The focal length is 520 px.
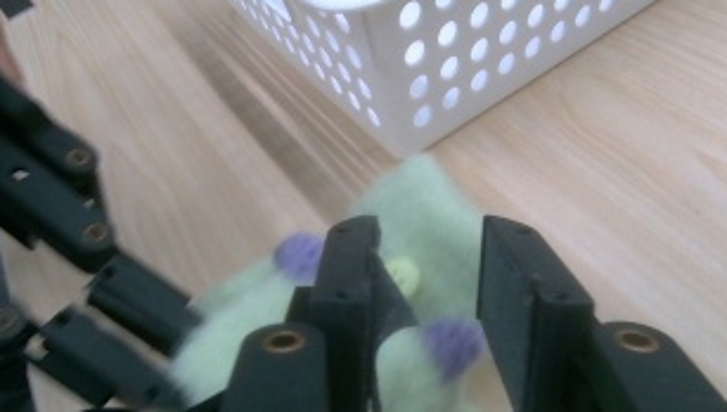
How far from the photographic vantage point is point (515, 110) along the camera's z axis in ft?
0.77

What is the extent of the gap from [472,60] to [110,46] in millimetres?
253

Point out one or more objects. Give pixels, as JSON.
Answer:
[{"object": "glove", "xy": [413, 330]}]

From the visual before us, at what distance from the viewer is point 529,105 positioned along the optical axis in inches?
9.19

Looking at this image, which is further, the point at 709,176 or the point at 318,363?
the point at 709,176

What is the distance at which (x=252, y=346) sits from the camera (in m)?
0.07

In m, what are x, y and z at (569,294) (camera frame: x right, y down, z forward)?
(0.029, 0.012, 0.071)

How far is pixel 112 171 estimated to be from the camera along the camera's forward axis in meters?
0.27

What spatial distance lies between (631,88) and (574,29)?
37 millimetres

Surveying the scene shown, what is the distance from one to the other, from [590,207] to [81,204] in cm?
17.1

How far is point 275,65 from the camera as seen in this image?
29.1cm

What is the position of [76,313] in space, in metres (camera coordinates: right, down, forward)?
(-0.068, 0.026, 0.123)

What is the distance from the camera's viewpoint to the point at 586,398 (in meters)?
0.07

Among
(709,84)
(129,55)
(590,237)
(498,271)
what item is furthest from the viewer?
(129,55)

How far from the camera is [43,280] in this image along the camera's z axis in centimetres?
22.9

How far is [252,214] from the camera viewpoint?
8.96 inches

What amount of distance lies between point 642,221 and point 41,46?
1.259 feet

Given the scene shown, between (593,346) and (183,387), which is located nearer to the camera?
(593,346)
